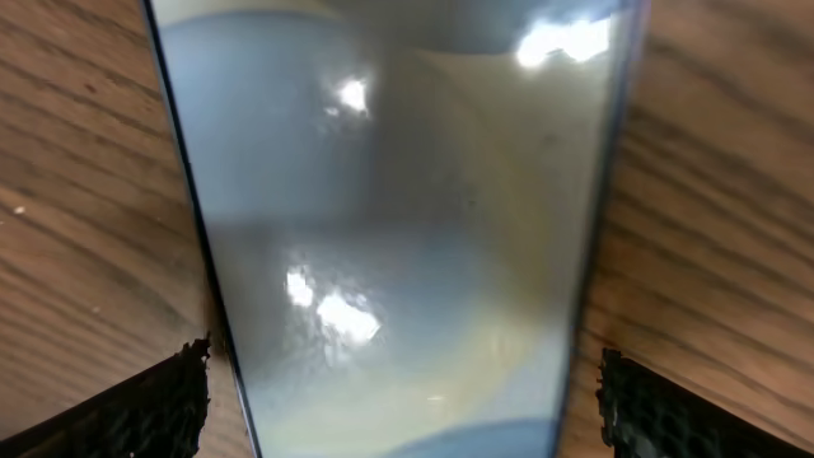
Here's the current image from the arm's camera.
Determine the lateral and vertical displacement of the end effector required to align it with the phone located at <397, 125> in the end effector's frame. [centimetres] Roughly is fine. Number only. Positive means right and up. (0, 6)
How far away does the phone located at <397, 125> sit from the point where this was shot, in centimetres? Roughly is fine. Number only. 8
